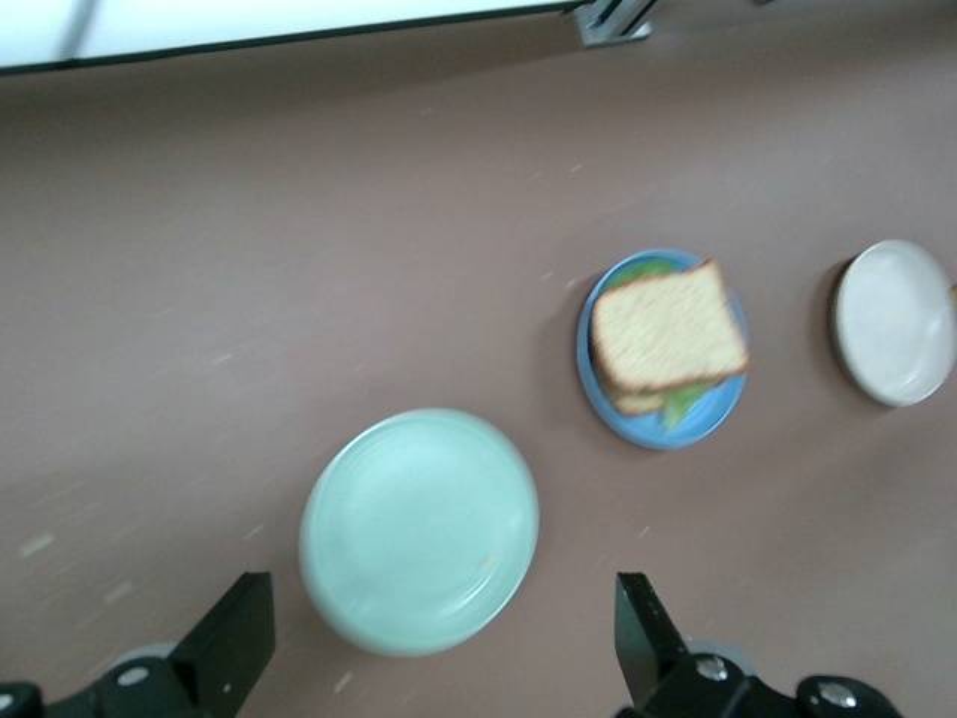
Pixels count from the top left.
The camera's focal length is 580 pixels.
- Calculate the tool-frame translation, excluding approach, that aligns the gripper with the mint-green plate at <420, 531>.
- left 4.5 cm, then down 11.4 cm
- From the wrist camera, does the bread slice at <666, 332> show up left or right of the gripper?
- right
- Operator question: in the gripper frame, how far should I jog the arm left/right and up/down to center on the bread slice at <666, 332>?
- right 18.6 cm, then up 5.9 cm
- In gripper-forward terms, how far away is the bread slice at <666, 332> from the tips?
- 40.3 cm
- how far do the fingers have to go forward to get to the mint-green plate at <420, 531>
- 33.7 cm
